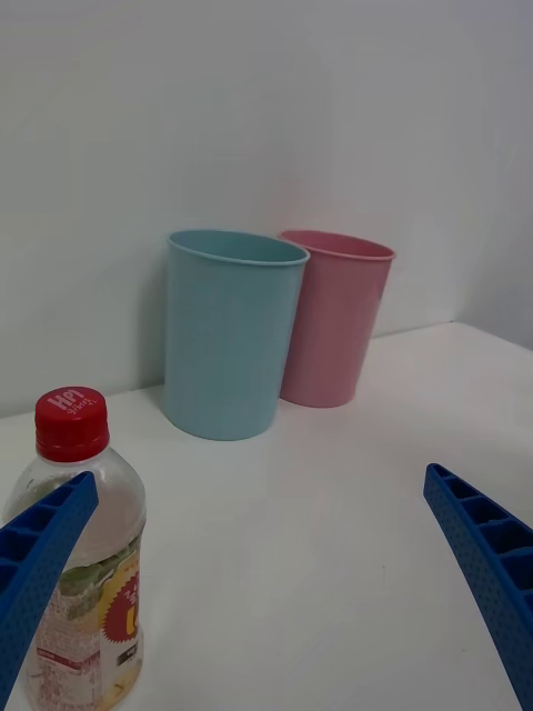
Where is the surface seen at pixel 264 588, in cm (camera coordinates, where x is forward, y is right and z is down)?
(35.5, 0.0, 18.9)

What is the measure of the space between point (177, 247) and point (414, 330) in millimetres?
679

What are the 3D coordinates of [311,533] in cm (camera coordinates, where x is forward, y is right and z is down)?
(41.6, 4.5, 16.8)

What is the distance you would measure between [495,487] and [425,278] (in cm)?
51.5

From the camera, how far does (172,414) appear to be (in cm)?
55.6

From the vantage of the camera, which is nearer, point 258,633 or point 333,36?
point 258,633

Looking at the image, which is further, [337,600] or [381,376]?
[381,376]

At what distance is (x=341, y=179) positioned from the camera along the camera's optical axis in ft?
2.185

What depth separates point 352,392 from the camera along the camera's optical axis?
66.5 cm

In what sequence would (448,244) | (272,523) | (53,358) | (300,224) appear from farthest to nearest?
(448,244), (300,224), (53,358), (272,523)

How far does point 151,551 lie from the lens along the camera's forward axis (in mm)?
377

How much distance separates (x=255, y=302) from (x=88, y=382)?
0.263 metres

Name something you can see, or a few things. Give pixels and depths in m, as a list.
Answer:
- bottle (82, 554): 0.203 m

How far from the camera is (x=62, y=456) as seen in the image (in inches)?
7.62

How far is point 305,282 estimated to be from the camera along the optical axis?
571 mm

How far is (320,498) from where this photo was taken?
463 mm

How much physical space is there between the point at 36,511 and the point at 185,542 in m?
0.292

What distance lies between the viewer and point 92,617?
0.222 m
